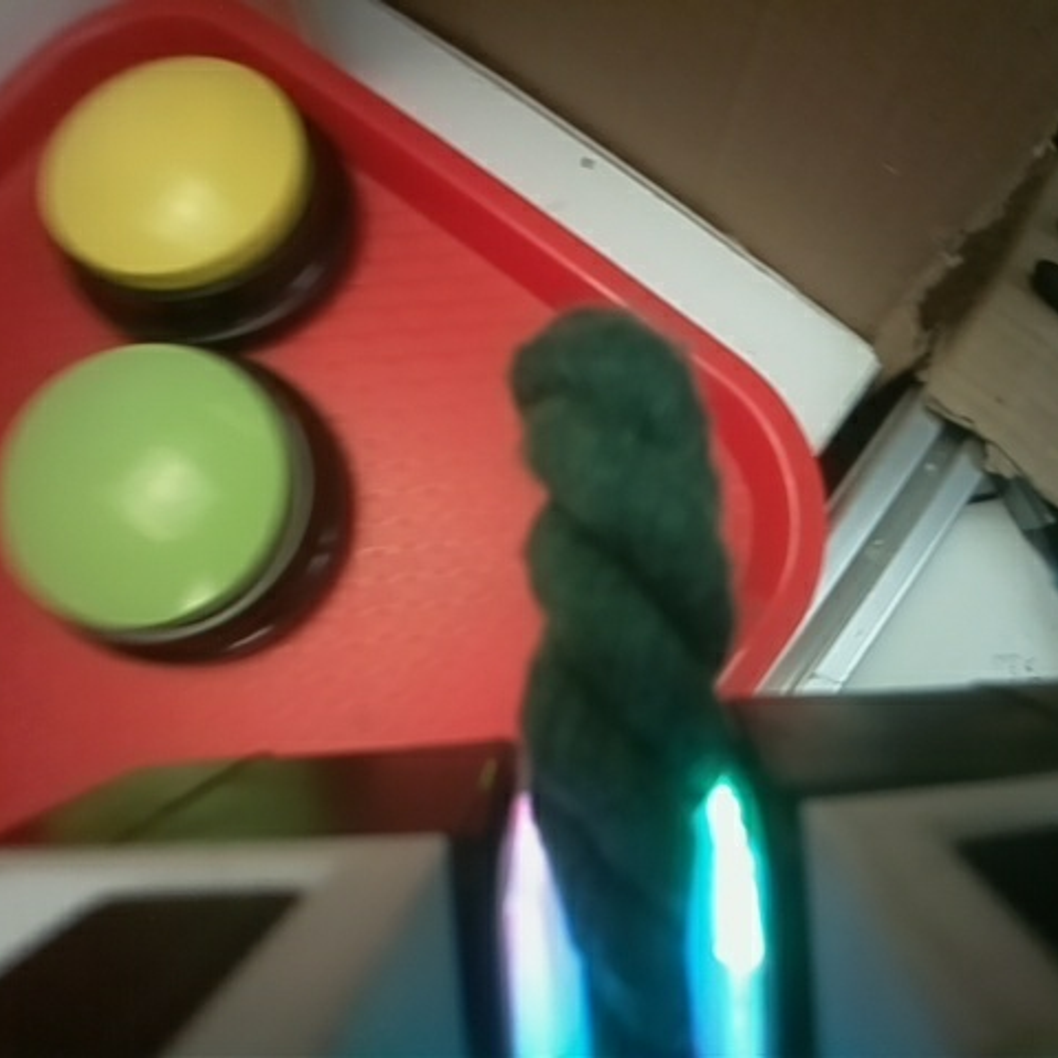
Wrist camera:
Prompt: how far away is the pale green dome button at pixel <146, 492> from the camera in this shot
Response: approximately 16.6 cm

Prompt: Looking at the picture, what's the actual width of the pale green dome button at pixel <146, 492>?
Response: approximately 7.3 cm

